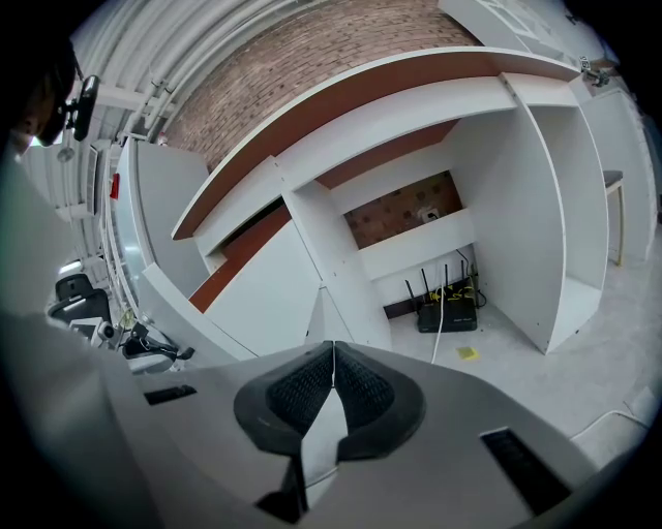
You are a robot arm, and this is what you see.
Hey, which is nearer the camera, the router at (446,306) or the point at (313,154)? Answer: The point at (313,154).
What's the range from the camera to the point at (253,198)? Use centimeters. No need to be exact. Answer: About 28 cm.
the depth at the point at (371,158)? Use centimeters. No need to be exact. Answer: About 47 cm.
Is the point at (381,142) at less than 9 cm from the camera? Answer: No.
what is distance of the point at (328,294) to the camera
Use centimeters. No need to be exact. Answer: About 30 cm.
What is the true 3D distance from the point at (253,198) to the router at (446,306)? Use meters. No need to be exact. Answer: About 0.83 m.
